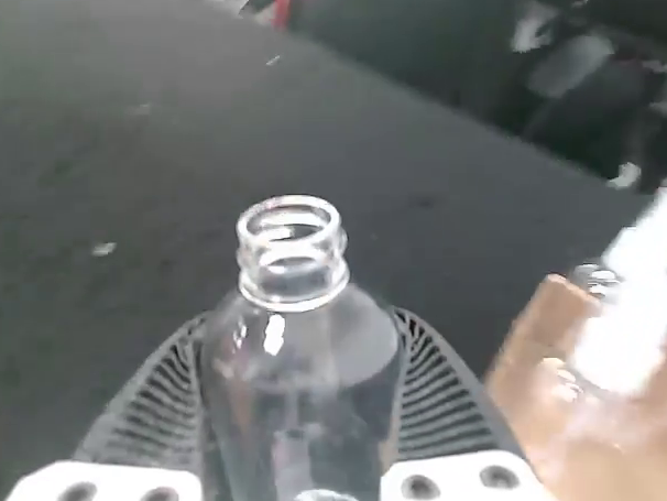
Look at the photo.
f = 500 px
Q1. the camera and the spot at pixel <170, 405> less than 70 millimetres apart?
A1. No

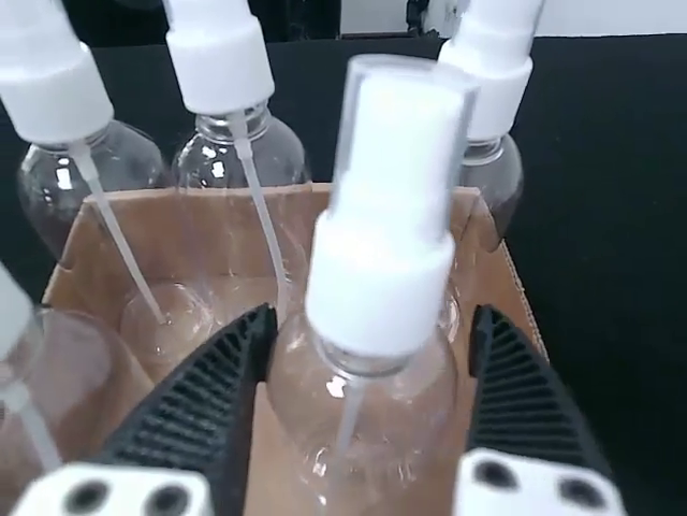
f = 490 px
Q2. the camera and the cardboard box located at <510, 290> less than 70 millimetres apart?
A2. No

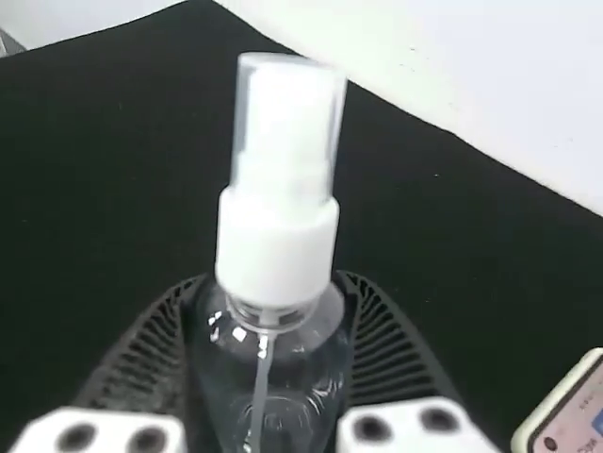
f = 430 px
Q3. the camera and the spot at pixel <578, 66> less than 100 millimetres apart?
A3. No

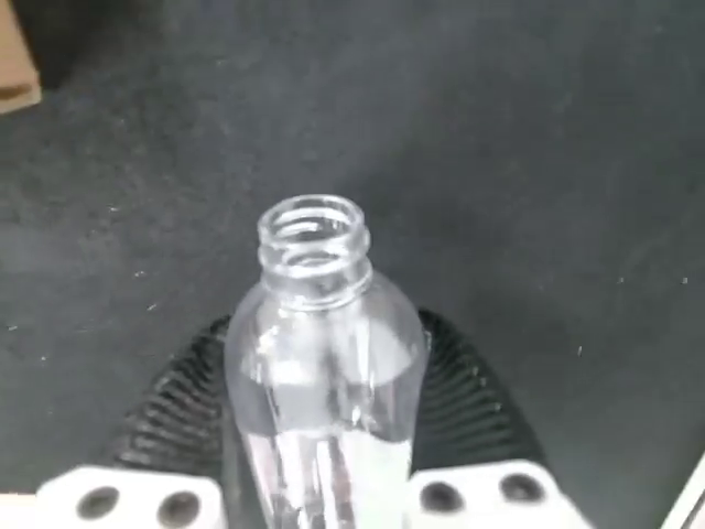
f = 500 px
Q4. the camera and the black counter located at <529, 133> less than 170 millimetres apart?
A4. Yes

